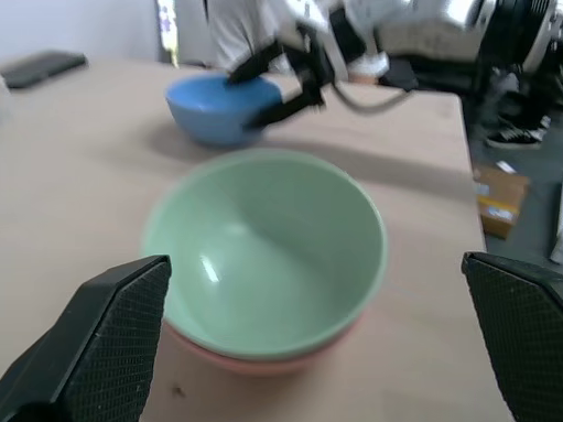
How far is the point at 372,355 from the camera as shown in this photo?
0.255 meters

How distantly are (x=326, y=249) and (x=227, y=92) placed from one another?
1.057 feet

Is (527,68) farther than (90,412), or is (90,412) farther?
(527,68)

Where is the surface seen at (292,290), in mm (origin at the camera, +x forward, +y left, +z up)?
(275, -7, -51)

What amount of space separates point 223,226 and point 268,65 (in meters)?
0.260

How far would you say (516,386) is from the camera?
8.0 centimetres

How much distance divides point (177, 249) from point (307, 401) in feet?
0.386

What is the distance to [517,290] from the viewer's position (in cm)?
8.0

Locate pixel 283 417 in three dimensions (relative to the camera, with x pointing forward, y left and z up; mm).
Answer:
(222, -1, -108)

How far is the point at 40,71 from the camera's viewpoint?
2.334 ft

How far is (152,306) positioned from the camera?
0.295 feet

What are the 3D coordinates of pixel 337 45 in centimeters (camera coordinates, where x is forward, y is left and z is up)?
(40.8, -5.2, 15.2)

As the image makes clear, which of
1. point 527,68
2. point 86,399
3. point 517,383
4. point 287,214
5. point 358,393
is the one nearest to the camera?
point 86,399

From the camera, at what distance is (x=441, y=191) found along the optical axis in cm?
42.6

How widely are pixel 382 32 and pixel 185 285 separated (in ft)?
0.935

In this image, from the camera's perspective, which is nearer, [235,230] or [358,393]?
[358,393]

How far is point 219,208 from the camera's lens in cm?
29.4

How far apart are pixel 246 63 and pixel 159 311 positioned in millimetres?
447

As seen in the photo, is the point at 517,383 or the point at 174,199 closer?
the point at 517,383

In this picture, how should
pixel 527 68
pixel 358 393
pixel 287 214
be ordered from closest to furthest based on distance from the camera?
pixel 358 393, pixel 287 214, pixel 527 68

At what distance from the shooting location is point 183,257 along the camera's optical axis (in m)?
0.270

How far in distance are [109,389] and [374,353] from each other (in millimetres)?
214

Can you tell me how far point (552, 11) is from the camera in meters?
0.346
